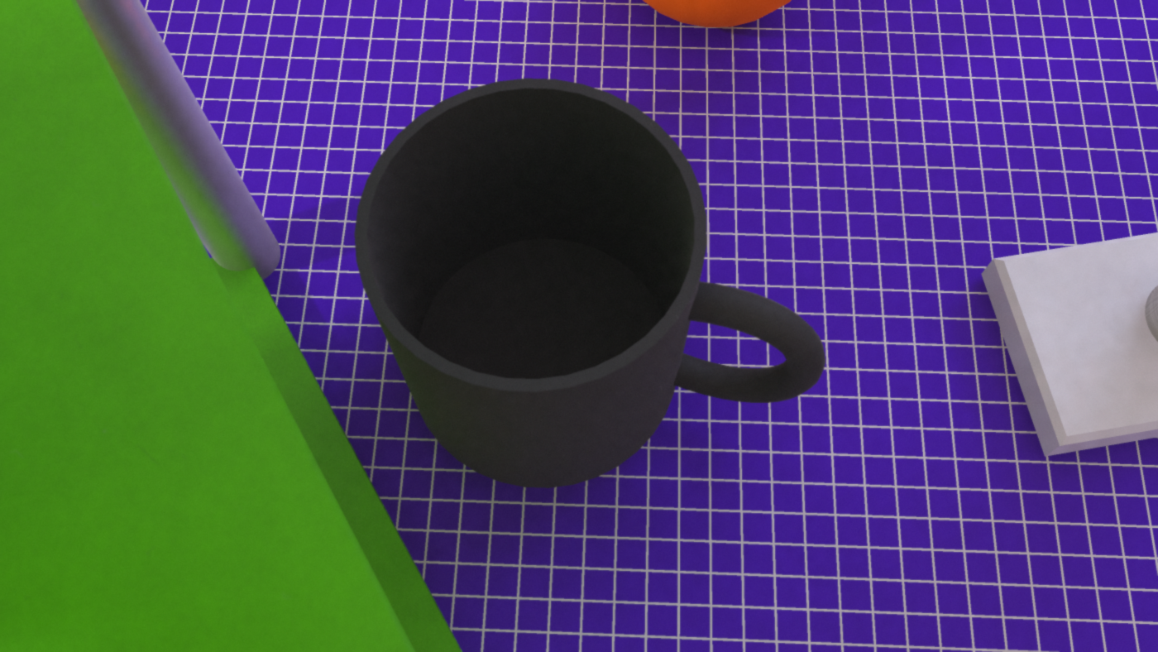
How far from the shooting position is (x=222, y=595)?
5.99 inches

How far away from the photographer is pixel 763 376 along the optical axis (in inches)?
11.78

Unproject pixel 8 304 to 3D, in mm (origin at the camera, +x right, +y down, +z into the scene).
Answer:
(-89, -3, 170)

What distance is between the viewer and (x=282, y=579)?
0.502 ft

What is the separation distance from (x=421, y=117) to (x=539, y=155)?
0.044m

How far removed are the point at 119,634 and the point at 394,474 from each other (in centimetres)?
17.4

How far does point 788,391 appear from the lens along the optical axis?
291 millimetres

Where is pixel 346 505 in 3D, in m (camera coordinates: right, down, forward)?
(-0.067, 0.051, 0.311)

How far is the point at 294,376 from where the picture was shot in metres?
0.326

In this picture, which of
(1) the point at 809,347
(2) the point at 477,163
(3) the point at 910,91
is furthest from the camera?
(3) the point at 910,91

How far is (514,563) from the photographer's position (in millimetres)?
314

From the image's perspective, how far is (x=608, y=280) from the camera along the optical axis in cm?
34.4

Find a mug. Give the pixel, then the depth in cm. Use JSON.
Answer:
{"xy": [553, 281], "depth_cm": 34.4}

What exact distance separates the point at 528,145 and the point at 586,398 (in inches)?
3.22

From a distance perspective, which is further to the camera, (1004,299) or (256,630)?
(1004,299)

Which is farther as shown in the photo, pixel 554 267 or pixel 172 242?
pixel 554 267

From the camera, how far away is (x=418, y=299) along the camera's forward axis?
0.328m

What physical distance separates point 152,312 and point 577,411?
0.378ft
